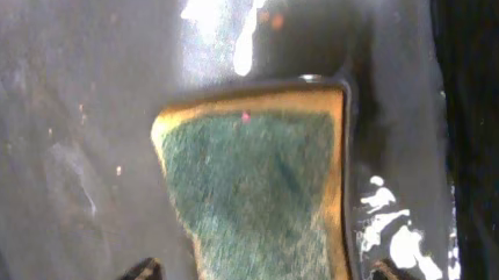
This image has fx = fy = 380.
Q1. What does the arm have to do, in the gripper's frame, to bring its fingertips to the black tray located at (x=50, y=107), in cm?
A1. Left 7.3 centimeters, then up 2.9 centimeters, then forward 4.7 centimeters

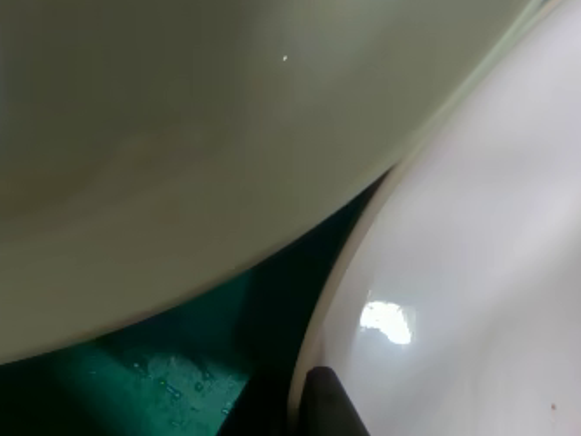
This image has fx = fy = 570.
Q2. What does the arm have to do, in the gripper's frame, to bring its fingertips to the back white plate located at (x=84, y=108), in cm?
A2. Left 2.9 centimeters, then up 4.7 centimeters, then forward 0.8 centimeters

